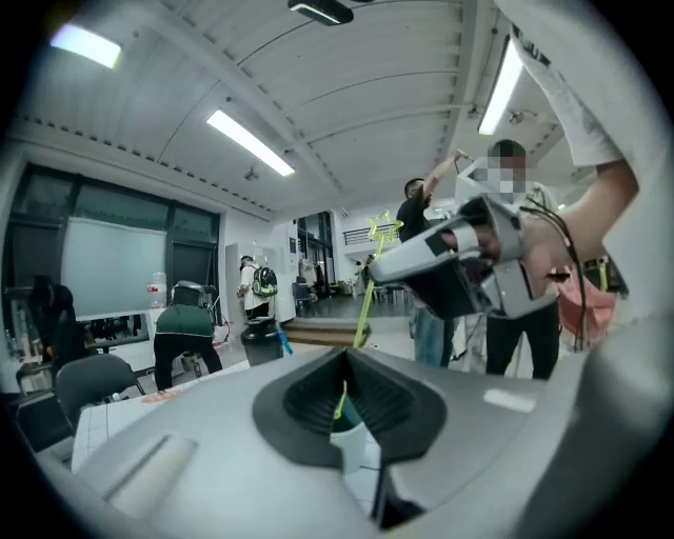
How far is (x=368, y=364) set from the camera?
3.21 inches

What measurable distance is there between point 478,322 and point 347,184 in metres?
3.037

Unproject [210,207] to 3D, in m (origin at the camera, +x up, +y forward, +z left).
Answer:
(1.183, 2.392, 2.491)

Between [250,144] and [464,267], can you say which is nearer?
[464,267]

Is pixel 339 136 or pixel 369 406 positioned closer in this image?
pixel 369 406

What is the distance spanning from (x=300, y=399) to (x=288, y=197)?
362.5cm

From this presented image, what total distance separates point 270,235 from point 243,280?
6.354 ft

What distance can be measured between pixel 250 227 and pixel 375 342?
3.363m

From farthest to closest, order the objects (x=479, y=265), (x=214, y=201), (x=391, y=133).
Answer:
(x=214, y=201) → (x=391, y=133) → (x=479, y=265)

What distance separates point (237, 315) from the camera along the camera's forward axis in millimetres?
2377

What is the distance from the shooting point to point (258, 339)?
11.11 inches

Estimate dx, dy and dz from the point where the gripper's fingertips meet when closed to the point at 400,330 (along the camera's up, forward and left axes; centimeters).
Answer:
(-105.3, 259.7, -108.3)

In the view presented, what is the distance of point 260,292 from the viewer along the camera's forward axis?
1991 millimetres

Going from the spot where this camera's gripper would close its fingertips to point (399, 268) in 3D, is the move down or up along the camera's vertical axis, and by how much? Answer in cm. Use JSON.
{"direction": "up", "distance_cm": 5.4}

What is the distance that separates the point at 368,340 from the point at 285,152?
3.126 metres

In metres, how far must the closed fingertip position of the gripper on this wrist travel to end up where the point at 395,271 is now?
0.079

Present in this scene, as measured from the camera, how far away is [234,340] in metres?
2.325

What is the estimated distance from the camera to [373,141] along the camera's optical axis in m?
1.847

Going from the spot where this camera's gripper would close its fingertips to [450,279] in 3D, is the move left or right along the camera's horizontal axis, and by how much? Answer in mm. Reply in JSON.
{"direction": "right", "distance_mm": 104}

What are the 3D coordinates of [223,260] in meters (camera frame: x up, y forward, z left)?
(0.176, 2.558, 2.188)

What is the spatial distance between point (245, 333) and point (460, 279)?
1.236 feet

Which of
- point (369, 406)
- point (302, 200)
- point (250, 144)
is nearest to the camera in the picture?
point (369, 406)

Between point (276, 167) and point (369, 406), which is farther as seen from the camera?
point (276, 167)

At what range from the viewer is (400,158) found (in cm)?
220.3

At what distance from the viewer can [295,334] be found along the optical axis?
2849 millimetres

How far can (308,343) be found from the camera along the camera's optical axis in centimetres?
257.8

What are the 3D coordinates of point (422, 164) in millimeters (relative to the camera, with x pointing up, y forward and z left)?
(1874, 2329, -1447)
